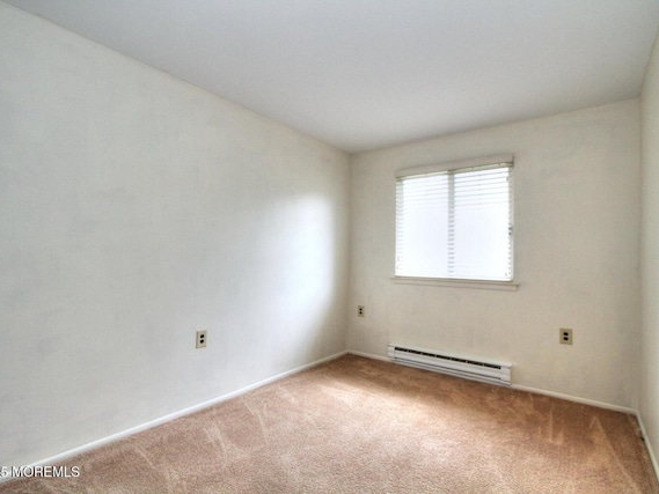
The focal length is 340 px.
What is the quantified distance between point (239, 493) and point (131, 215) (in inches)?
63.6

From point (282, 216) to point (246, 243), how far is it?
1.54ft

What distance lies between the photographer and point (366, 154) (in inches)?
150

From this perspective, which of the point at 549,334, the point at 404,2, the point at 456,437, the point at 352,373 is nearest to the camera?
the point at 404,2

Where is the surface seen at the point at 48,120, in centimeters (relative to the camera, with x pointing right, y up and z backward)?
(-144, 65, -176)

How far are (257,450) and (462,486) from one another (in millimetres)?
1062

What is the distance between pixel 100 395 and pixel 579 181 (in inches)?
140

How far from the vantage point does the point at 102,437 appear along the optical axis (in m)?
1.92

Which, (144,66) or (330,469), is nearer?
(330,469)

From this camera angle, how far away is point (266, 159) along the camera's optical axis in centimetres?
292

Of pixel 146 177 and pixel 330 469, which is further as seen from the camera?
pixel 146 177

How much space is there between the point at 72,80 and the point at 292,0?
1267 mm

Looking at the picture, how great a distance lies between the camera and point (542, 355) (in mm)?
2695

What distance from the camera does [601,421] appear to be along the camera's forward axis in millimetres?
2211

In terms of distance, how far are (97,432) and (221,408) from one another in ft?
2.37

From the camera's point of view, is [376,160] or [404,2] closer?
[404,2]

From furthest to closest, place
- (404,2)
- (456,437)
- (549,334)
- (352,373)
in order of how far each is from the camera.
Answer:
1. (352,373)
2. (549,334)
3. (456,437)
4. (404,2)

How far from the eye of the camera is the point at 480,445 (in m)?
1.92

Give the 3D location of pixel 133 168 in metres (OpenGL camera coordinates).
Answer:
(-1.19, 0.48, -2.08)

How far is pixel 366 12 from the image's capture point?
5.30 ft

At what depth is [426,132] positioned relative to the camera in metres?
3.16

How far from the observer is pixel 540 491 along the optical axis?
154 cm

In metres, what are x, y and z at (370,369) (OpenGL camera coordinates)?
(0.39, -1.19, -3.25)
